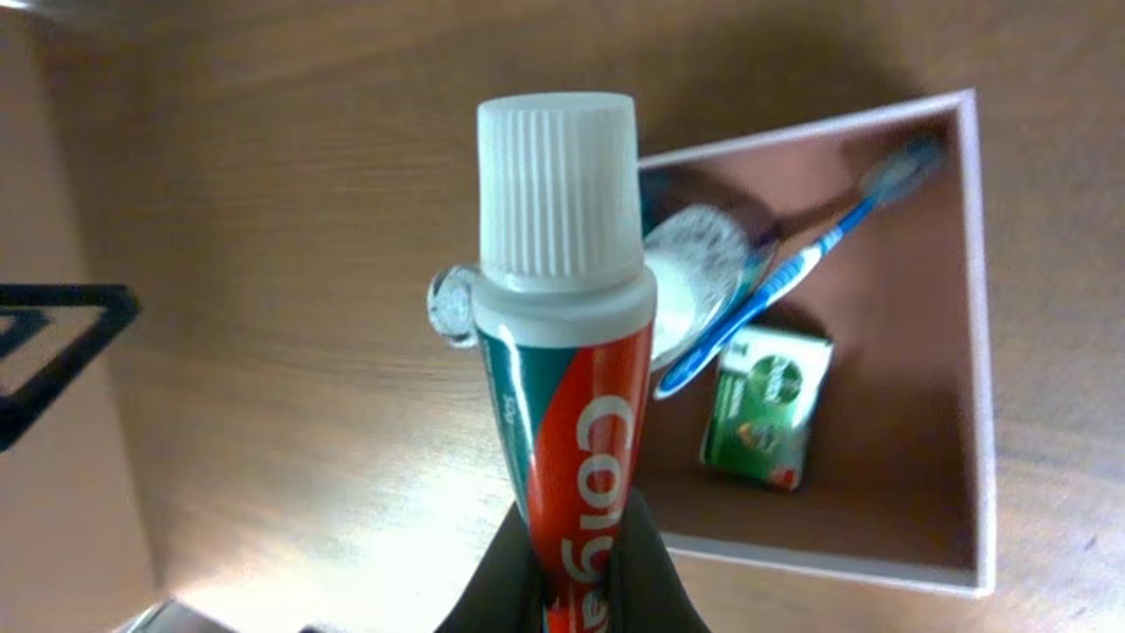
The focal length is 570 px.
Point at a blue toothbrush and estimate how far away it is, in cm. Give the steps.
Location: (904, 169)
Edges: (663, 376), (938, 140)
Size in pixels = sqrt((938 - 663)^2 + (376 - 140)^2) = 362 px
Physical size ≈ 17.8 cm
Depth = focal length * physical size / size in pixels = 570 * 17.8 / 362 = 28.0 cm
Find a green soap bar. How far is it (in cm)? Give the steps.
Location: (770, 361)
Edges: (718, 393), (809, 415)
Size in pixels = sqrt((809 - 718)^2 + (415 - 393)^2) = 94 px
Physical size ≈ 4.8 cm
Depth = focal length * physical size / size in pixels = 570 * 4.8 / 94 = 29.1 cm
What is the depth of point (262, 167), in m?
0.536
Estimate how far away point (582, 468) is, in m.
0.066
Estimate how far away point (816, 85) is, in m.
0.297
